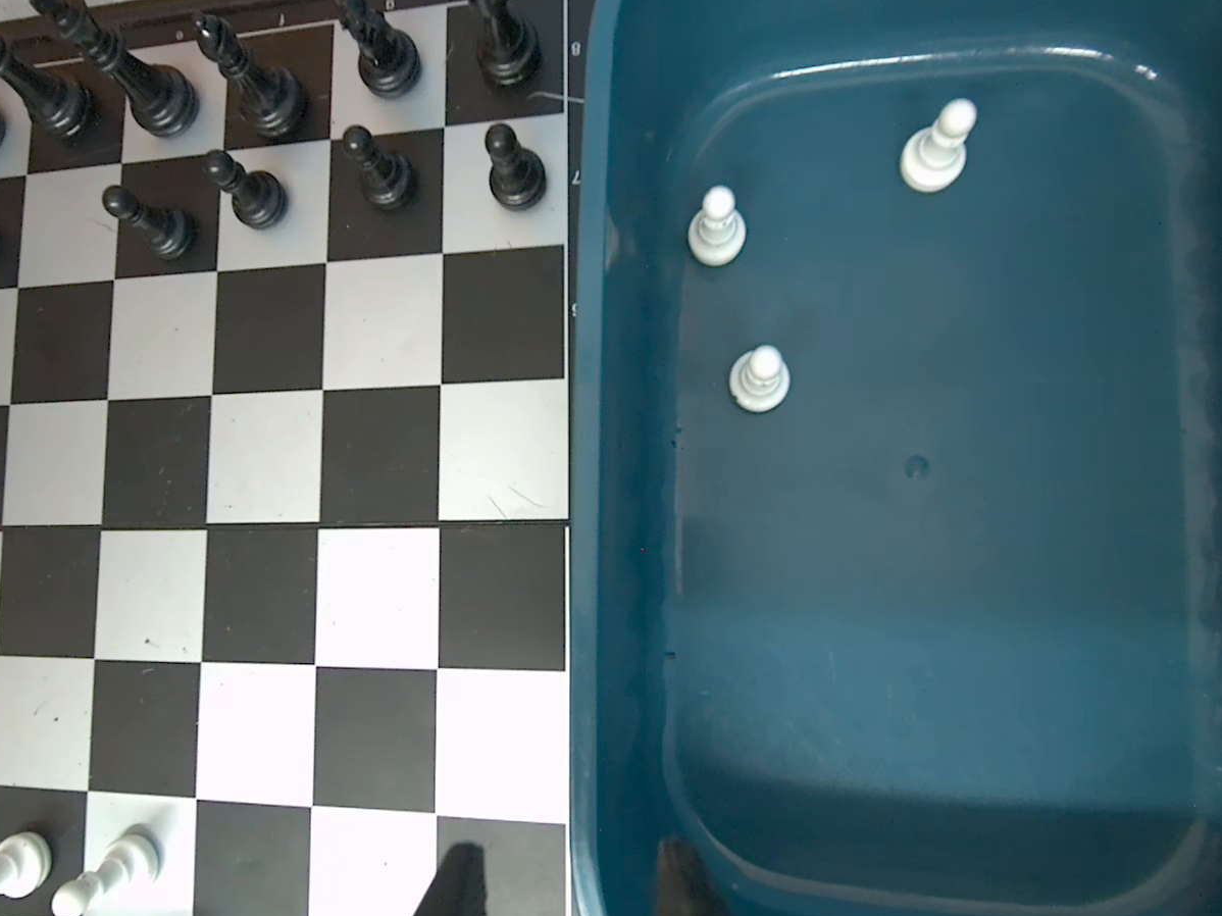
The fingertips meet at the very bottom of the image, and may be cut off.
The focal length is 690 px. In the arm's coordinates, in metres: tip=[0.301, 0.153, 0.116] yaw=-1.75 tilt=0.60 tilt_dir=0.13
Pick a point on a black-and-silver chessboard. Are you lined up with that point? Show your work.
Black-and-silver chessboard: at (133, 545)
Where the gripper would land if lowered straight down: (600, 792)
Gap right in the image ≈ -0.146 m
Gap up in the image ≈ 0.046 m
Image right, in the arm's axes = (cos(yaw), sin(yaw)) = (cos(-1.75), sin(-1.75)) = (-0.178, -0.984)
Image up, in the arm's axes = (-sin(yaw), cos(yaw)) = (0.984, -0.178)
Move = gap right × image right + gap up × image up = -0.146 × (-0.178, -0.984) + 0.046 × (0.984, -0.178) = (0.071, 0.135) m
Goal = tip + move = (0.301, 0.153) + (0.071, 0.135) = (0.372, 0.288) m
Distance to move = √(0.071² + 0.135²) = 0.153 m
Lined up (within 0.02 m)? 0.153 ≥ 0.02, so no
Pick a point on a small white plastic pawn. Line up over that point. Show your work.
Small white plastic pawn: at (934, 150)
Where the gripper would land if lowered straight down: (600, 792)
Gap right in the image ≈ 0.082 m
Gap up in the image ≈ 0.142 m
Image right, in the arm's axes = (cos(yaw), sin(yaw)) = (cos(-1.75), sin(-1.75)) = (-0.178, -0.984)
Image up, in the arm's axes = (-sin(yaw), cos(yaw)) = (0.984, -0.178)
Move = gap right × image right + gap up × image up = 0.082 × (-0.178, -0.984) + 0.142 × (0.984, -0.178) = (0.125, -0.106) m
Goal = tip + move = (0.301, 0.153) + (0.125, -0.106) = (0.426, 0.047) m
Distance to move = √(0.125² + (-0.106)²) = 0.164 m
Lined up before moving (within 0.02 m)? 0.164 ≥ 0.02, so no
